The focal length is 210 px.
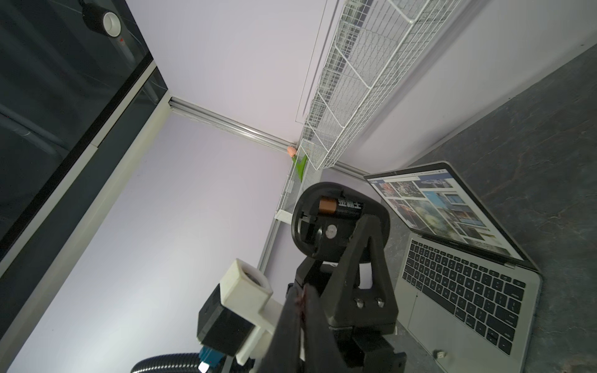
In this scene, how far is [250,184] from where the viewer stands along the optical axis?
0.856m

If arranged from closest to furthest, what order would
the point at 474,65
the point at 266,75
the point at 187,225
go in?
the point at 474,65, the point at 266,75, the point at 187,225

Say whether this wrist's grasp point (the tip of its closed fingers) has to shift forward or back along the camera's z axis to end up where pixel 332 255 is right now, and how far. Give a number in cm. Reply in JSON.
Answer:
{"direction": "forward", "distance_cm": 6.7}

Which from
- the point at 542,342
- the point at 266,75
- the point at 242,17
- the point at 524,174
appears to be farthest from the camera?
the point at 266,75

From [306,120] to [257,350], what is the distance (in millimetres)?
681

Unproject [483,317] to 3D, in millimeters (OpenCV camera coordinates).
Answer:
(308, 214, 352)

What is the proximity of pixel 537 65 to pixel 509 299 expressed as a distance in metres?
0.407

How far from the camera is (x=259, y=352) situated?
6.6cm

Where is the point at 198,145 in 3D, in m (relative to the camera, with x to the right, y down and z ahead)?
(-0.422, -0.140, 0.869)

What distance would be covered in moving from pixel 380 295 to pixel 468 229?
0.306m

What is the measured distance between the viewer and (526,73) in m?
0.417

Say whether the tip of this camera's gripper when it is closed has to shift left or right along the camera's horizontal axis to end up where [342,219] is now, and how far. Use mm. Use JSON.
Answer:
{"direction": "right", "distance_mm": 33}

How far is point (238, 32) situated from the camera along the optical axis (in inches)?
20.92

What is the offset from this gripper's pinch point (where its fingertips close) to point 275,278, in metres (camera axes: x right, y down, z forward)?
(-0.088, 0.277, 0.664)

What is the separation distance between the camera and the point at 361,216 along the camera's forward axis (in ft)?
0.572

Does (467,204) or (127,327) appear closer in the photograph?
(467,204)

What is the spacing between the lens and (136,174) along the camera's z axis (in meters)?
0.787

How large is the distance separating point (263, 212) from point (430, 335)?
60.1cm

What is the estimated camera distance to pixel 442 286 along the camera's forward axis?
445 millimetres

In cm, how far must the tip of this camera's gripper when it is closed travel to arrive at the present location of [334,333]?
5.3

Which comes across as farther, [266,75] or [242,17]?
[266,75]

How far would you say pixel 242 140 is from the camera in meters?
0.915

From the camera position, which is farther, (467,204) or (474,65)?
(474,65)

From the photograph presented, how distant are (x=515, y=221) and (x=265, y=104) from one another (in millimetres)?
693

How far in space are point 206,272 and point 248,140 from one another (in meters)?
0.511

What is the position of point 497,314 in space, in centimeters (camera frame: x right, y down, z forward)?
(31.4, 19.8, 33.3)

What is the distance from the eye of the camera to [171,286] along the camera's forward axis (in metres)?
0.693
